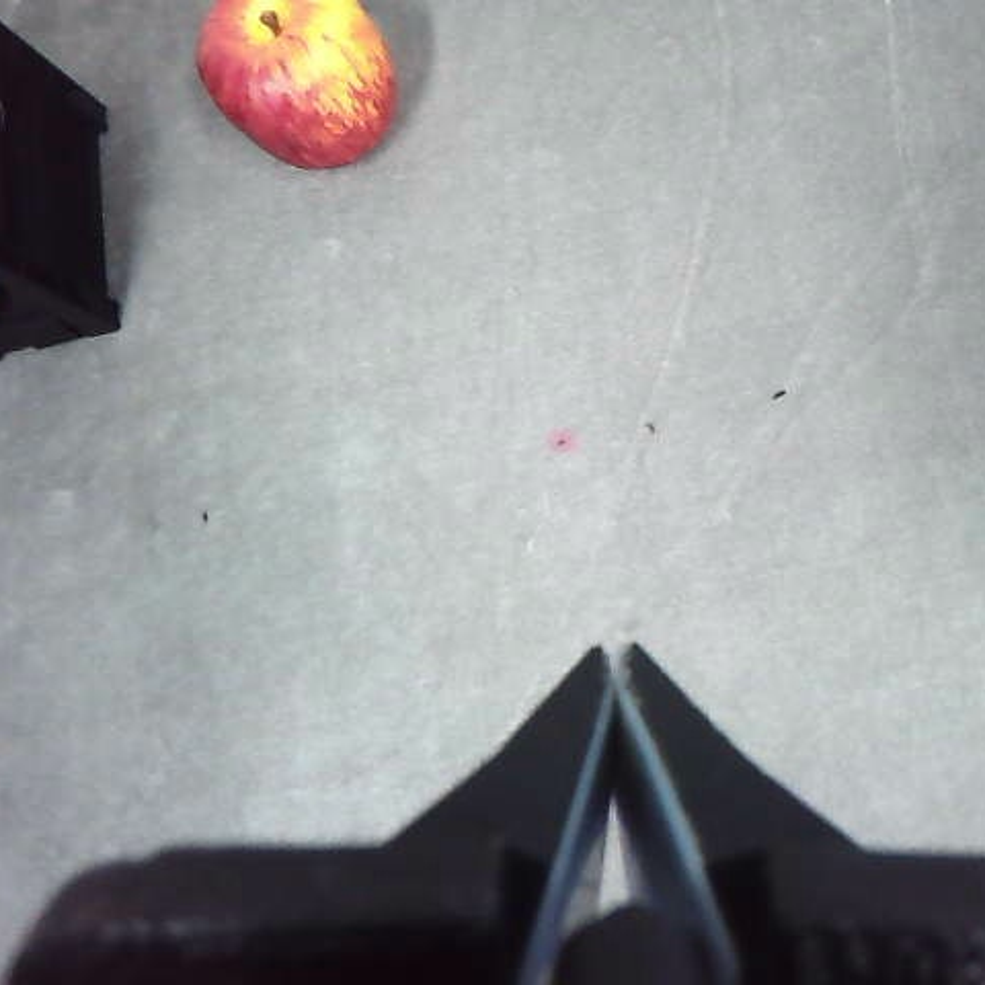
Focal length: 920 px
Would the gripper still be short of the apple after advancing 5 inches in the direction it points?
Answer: Yes.
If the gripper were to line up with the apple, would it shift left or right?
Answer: I'd say left.
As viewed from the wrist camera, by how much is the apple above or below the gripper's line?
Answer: That's 3.6 inches up, gripper frame.
